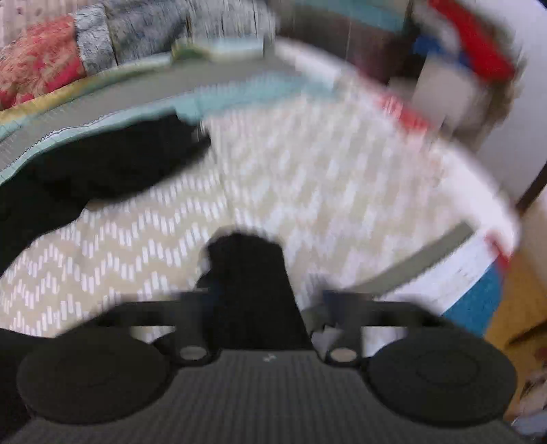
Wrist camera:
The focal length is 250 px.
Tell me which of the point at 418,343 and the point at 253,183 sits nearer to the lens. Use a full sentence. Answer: Of the point at 253,183 and the point at 418,343, the one nearer the lens is the point at 418,343.
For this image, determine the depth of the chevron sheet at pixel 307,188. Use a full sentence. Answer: The estimated depth of the chevron sheet at pixel 307,188 from the camera is 0.255 meters.
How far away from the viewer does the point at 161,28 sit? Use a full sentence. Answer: The picture puts the point at 161,28 at a depth of 0.408 meters.
